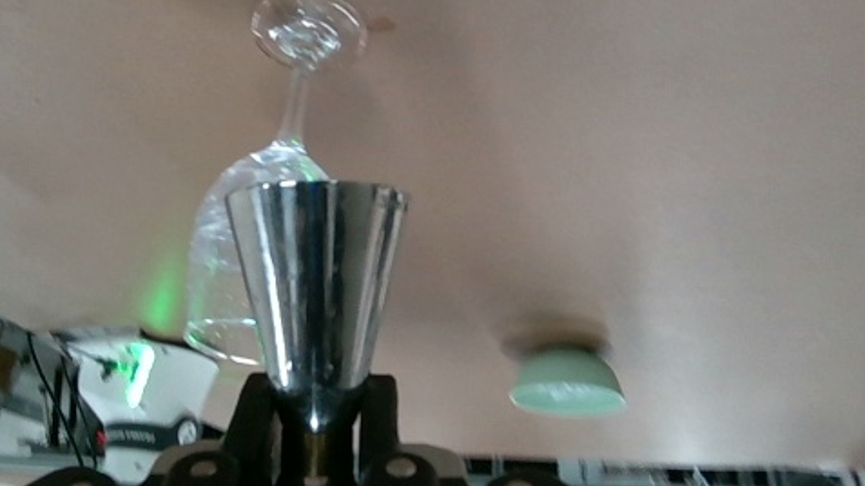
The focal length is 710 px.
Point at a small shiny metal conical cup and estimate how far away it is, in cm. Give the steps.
Pixel: (314, 240)
Endpoints: (316, 182), (316, 432)
Size in pixels = 432 - 182 = 250 px
Physical size: about 4.8 cm
Depth = focal length * physical size / size in pixels = 710 * 4.8 / 250 = 13.6 cm
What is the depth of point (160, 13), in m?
0.422
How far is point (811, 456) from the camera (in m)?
1.182
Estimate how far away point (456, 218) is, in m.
0.599
